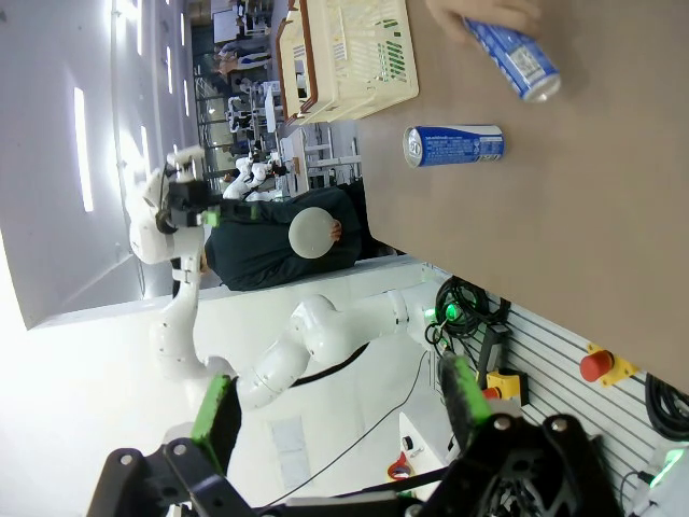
Between the spot at x=69, y=338 and the spot at x=295, y=150, the one lying at greater depth is the spot at x=295, y=150.
Looking at the spot at x=329, y=95 and the spot at x=36, y=72, the camera sits closer to the spot at x=329, y=95.
The spot at x=135, y=480 appears at a camera distance of 8 cm.
Comparing the spot at x=269, y=245 and the spot at x=93, y=162, the more distant object is the spot at x=93, y=162.
